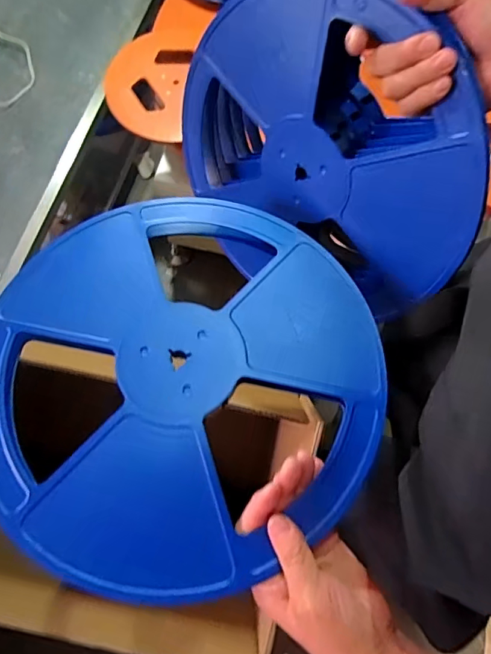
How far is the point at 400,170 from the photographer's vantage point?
0.389 metres

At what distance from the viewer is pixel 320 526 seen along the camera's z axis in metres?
0.359

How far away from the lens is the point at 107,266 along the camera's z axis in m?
0.430

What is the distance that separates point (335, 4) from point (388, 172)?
0.135 metres

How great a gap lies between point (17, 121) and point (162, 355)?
82.2 cm

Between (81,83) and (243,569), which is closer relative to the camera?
(243,569)

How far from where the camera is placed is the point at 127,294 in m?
0.418

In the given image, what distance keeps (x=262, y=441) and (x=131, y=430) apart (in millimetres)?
566

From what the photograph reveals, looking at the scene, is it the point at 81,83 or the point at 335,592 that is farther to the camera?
the point at 81,83

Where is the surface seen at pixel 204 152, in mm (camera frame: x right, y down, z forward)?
(-46, -196, 526)

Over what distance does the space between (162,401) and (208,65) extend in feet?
1.062

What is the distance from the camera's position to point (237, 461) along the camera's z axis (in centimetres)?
87.1

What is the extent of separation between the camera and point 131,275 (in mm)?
426

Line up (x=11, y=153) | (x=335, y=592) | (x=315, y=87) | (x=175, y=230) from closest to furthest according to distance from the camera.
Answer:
(x=335, y=592), (x=315, y=87), (x=175, y=230), (x=11, y=153)

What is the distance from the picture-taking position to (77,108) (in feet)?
3.141

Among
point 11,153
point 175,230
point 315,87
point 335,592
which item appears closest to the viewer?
point 335,592

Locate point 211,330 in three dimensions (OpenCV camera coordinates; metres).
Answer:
(-0.028, 0.002, 0.398)

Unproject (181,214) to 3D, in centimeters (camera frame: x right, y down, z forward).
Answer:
(-6.1, -10.7, 45.0)

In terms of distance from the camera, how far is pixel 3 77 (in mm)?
962

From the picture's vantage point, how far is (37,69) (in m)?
0.973

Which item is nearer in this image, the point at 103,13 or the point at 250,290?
the point at 250,290

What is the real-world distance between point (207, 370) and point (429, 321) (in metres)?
0.193

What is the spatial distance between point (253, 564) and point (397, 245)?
0.282 meters
